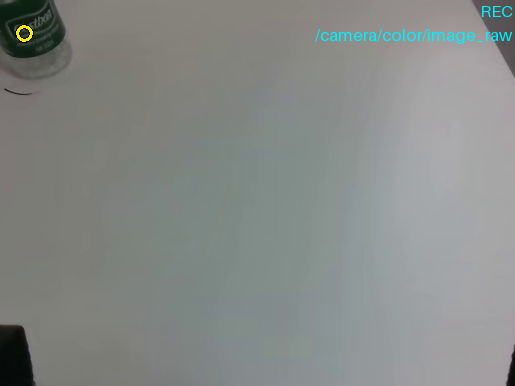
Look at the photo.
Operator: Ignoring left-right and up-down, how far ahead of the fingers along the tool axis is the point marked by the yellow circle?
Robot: ~384 millimetres
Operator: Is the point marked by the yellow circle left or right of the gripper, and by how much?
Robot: left: 175 millimetres
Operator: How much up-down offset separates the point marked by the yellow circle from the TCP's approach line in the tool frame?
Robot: up: 38 millimetres
